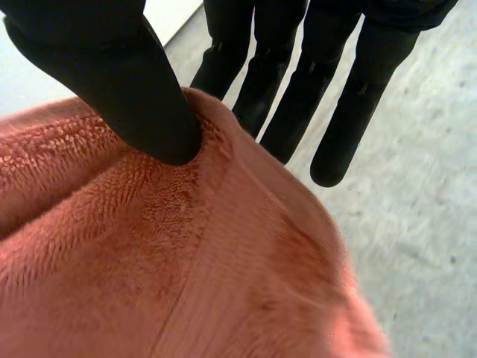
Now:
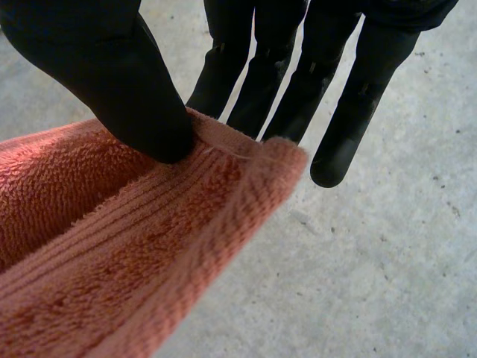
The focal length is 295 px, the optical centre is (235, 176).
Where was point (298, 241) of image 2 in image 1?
[412, 276]
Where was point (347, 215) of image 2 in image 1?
[467, 241]
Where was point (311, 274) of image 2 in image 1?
[437, 314]
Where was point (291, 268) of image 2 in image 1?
[410, 309]
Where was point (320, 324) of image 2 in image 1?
out of view
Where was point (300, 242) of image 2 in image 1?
[415, 277]
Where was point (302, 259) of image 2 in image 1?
[421, 297]
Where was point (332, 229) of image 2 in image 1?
[452, 259]
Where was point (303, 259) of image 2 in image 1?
[423, 296]
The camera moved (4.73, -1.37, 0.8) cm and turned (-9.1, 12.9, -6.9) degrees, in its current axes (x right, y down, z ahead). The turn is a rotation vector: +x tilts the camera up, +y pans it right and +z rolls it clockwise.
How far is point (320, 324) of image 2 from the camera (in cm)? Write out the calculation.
Match in image 1: out of view, so can't triangulate
Estimated depth ≈ 59.5 cm
